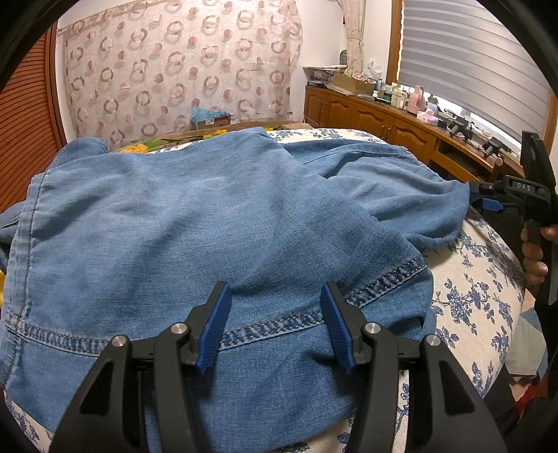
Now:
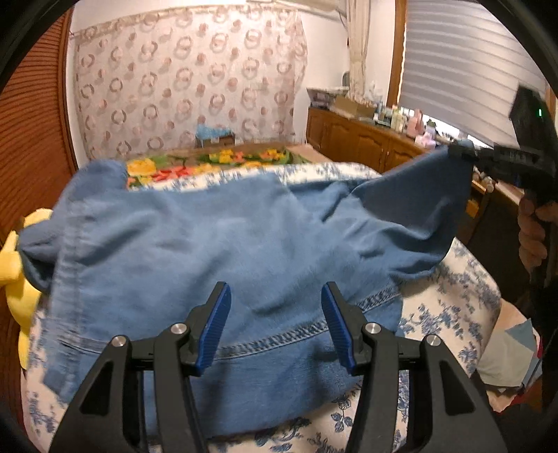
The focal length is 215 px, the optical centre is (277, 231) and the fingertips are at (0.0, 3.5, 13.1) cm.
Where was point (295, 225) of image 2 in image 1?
[286, 179]
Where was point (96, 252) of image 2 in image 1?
[50, 223]
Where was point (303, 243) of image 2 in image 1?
[295, 199]
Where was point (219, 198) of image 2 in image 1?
[196, 156]
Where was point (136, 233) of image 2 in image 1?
[95, 200]
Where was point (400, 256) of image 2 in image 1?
[418, 221]
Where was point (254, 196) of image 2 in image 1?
[237, 151]
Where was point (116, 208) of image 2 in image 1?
[78, 175]
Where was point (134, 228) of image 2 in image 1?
[93, 193]
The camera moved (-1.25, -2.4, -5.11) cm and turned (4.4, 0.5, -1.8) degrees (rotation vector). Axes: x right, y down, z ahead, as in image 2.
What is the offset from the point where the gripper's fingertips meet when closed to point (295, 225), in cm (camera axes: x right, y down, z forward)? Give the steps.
In image 1: (286, 179)
Lens distortion: small
With the camera's turn undone = (286, 179) rotated by (-4.4, -0.5, 1.8) degrees = (285, 196)
Disparity in y = 196 − 225 = -29 px
Pixels from centre = 196 − 231 = -35 px
Depth = (focal length × move down − pixels from centre × move ahead) / disparity = (215 × (-2.4) − (-35) × (-5.11)) / (-29) = (-516 − 178.85) / (-29) = -694.85 / (-29) = 24.0 cm
Right of the camera = (x − centre x) × depth / focal length = (295 − 277) × 24.0 / 215 = 2.0 cm
Down from the camera = (y − centre y) × depth / focal length = (225 − 231) × 24.0 / 215 = -0.7 cm
From the fingertips = (right, down, depth) − fingertips = (2.0, -0.7, 24.0) − (0.0, 3.5, 13.1) = (2.0, -4.2, 10.9) cm
Would closing now pinch that exact spot? no
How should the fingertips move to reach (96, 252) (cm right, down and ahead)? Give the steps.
In image 1: (50, 223)
Lens distortion: too large to triangulate
Estimated depth ≈ 14.8 cm
Right of the camera ≈ -17.2 cm
Down from the camera ≈ 2.0 cm
From the fingertips = (right, down, depth) − fingertips = (-17.2, 2.0, 14.8) − (0.0, 3.5, 13.1) = (-17.2, -1.5, 1.7) cm
Would closing now pinch that exact spot? no
